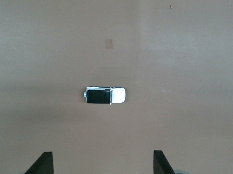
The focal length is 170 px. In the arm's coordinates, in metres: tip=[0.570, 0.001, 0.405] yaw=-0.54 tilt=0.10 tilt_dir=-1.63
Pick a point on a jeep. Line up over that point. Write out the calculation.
Jeep: at (105, 95)
Spot straight below the gripper: (106, 88)
Gap right in the image: about -0.003 m
Gap up in the image: about -0.019 m
Image right, in the arm's axes = (cos(yaw), sin(yaw)) = (cos(-0.54), sin(-0.54)) = (0.858, -0.514)
Image up, in the arm's axes = (-sin(yaw), cos(yaw)) = (0.514, 0.858)
Move = gap right * image right + gap up * image up = -0.003 * (0.858, -0.514) + (-0.019) * (0.514, 0.858) = (-0.012, -0.015) m
New position = tip + move = (0.570, 0.001) + (-0.012, -0.015) = (0.558, -0.014) m
Length of the move = sqrt((-0.012)^2 + (-0.015)^2) = 0.019 m
Lined up already (within 0.02 m)? 0.019 < 0.02, so yes
